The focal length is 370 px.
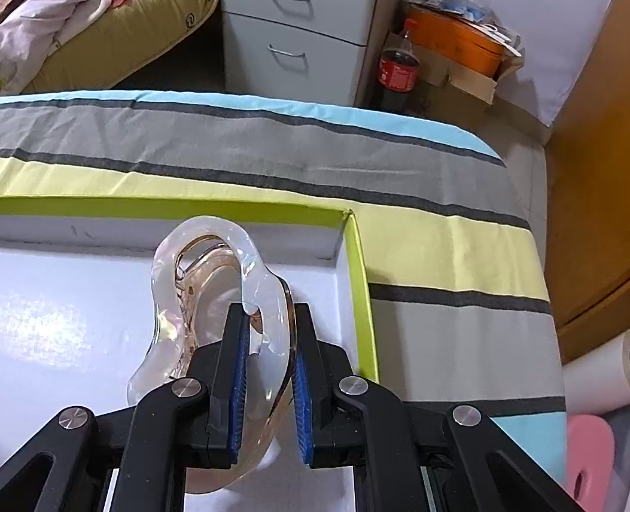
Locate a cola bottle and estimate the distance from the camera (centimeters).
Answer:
[399, 67], 80.4 centimeters

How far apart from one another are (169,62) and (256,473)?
1.135 m

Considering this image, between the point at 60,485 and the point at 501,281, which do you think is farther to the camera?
the point at 501,281

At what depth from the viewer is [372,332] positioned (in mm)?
113

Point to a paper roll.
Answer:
(609,372)

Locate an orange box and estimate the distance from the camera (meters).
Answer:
(459,43), 0.800 meters

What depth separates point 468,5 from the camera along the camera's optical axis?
0.803m

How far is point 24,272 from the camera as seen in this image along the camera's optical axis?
0.131 metres

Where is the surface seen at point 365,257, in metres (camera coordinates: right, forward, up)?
(0.023, 0.167, -0.001)

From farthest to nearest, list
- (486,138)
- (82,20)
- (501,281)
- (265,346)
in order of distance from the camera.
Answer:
(486,138) → (82,20) → (501,281) → (265,346)

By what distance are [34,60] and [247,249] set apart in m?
0.591

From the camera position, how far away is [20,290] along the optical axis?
127mm

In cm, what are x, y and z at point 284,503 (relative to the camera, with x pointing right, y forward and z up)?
(-0.7, 10.9, -8.9)

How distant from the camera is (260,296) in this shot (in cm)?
11.5

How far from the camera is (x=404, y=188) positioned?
19.2 cm

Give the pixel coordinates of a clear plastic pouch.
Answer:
[202, 295]

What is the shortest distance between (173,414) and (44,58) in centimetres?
66.5

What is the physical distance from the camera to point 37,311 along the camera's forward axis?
0.410 feet

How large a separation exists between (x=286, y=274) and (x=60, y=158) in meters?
0.149

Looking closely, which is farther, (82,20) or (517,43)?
(517,43)

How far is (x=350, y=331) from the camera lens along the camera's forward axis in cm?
13.2
